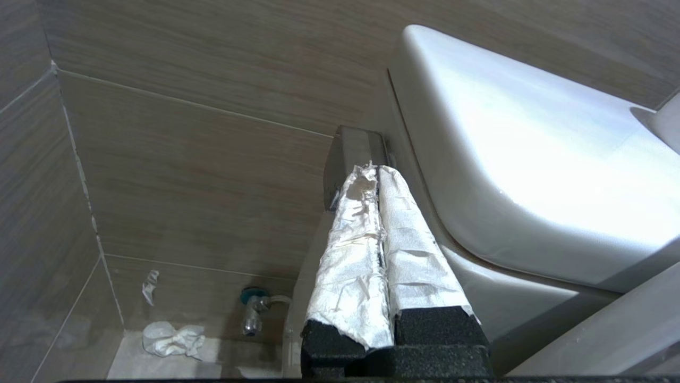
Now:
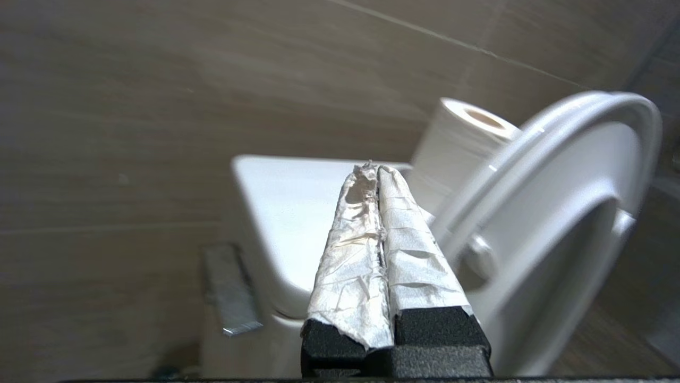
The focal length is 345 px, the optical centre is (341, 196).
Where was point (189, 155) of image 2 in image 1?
[323, 37]
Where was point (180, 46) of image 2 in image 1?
out of view
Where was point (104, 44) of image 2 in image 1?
out of view
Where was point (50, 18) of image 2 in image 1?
out of view
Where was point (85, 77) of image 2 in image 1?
out of view
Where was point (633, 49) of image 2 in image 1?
out of view
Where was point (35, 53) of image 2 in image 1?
out of view
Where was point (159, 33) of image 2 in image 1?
out of view
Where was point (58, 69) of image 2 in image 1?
out of view
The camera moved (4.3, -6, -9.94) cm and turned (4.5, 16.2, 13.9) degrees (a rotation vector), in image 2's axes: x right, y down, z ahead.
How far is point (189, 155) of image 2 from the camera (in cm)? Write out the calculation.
In image 1: (323, 37)
Lens distortion: small
Without the rotation = (323, 37) rotated by (-4.5, -16.2, -13.9) degrees = (187, 80)
Disparity in y = 80 - 155 = -75 px
Pixels from centre = 80 - 196 = -116 px
Depth = (focal length · move down - pixels from centre · move ahead) / disparity = (345 · (-6) - (-116) · (-9.94)) / (-75) = (-2070 - 1153.04) / (-75) = -3223.04 / (-75) = 43.0 cm
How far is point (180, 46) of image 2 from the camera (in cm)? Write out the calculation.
In image 1: out of view, so can't triangulate
Estimated depth ≈ 35.3 cm
